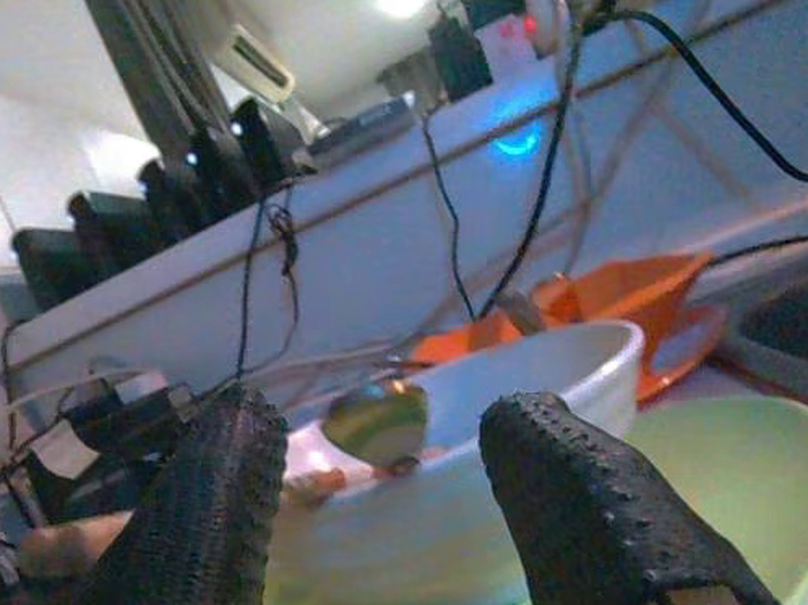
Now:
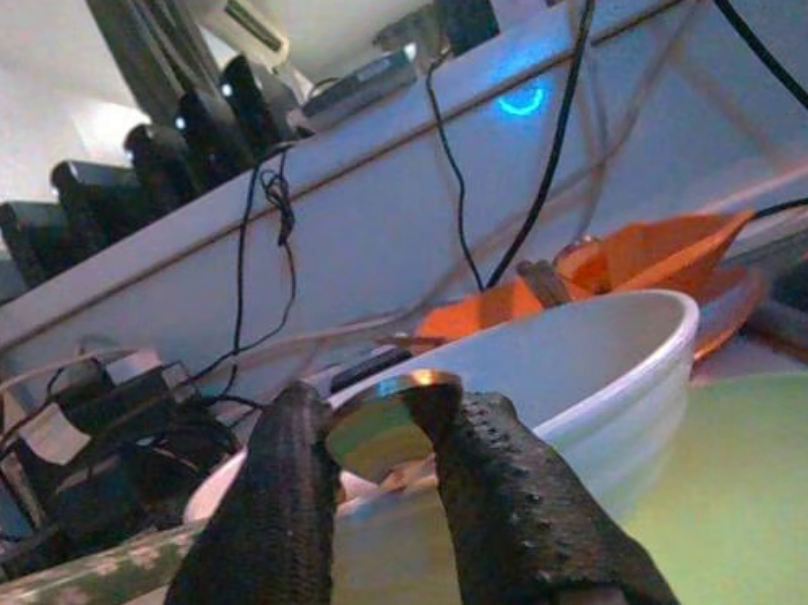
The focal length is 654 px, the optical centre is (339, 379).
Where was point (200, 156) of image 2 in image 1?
[209, 189]
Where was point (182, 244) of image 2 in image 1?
[191, 271]
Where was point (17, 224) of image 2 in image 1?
[32, 250]
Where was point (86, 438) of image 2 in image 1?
[95, 454]
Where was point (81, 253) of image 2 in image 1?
[94, 279]
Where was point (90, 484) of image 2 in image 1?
[96, 496]
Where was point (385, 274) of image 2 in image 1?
[382, 304]
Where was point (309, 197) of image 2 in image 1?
[312, 230]
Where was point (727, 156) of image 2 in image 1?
[704, 200]
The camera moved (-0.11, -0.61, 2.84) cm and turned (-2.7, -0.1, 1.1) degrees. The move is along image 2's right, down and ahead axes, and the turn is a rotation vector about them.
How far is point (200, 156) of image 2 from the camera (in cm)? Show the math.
Match in image 1: (209, 189)
Lens distortion: small
With the camera's turn undone = (209, 189) rotated by (2.7, 0.1, -1.1) degrees = (204, 158)
Shift in x = 204 - 200 = 4 px, too small to triangulate
Depth ~ 67.5 cm
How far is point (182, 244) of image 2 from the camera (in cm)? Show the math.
Match in image 1: (191, 271)
Lens distortion: small
With the camera's turn undone = (191, 271) rotated by (2.7, 0.1, -1.1) degrees = (189, 242)
Shift in x = 189 - 182 = 7 px, too small to triangulate
Depth ~ 61.8 cm
